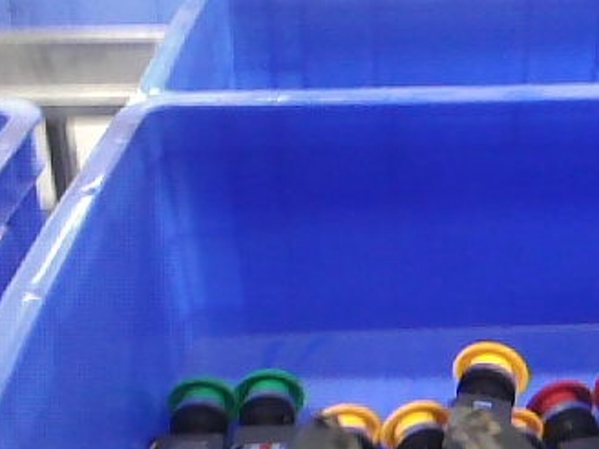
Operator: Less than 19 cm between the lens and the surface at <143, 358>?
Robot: No
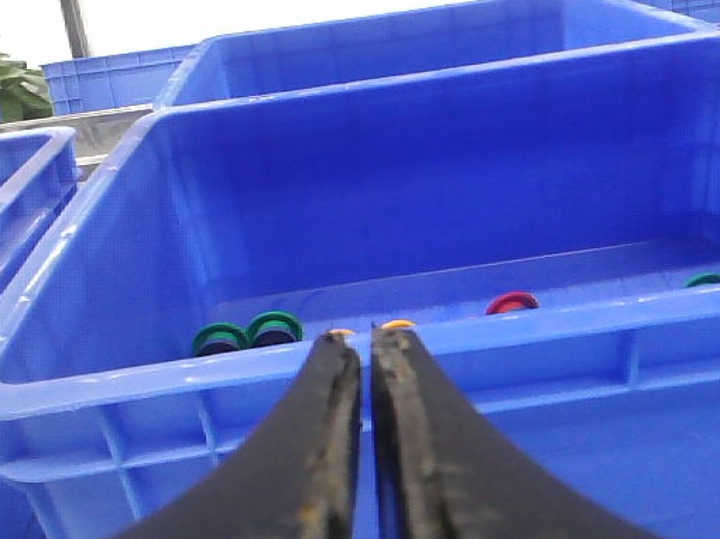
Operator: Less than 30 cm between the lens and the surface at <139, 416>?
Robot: Yes
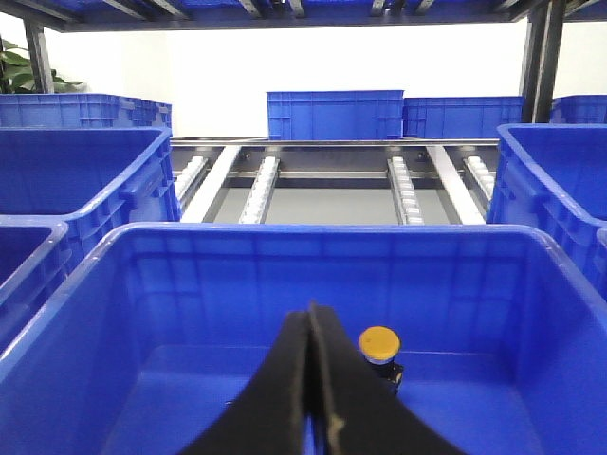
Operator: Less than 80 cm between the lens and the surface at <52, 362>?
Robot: Yes
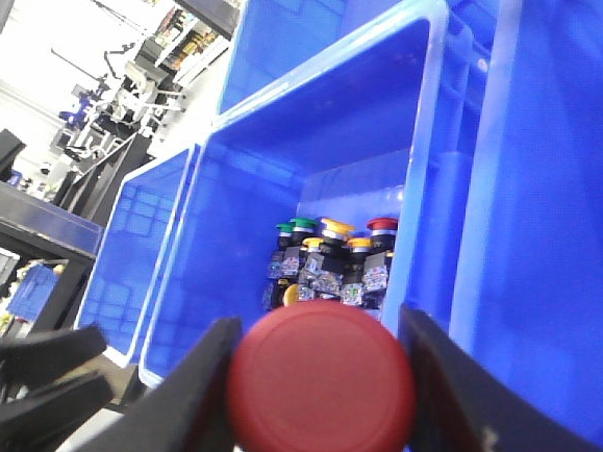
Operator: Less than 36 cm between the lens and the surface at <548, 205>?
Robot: Yes
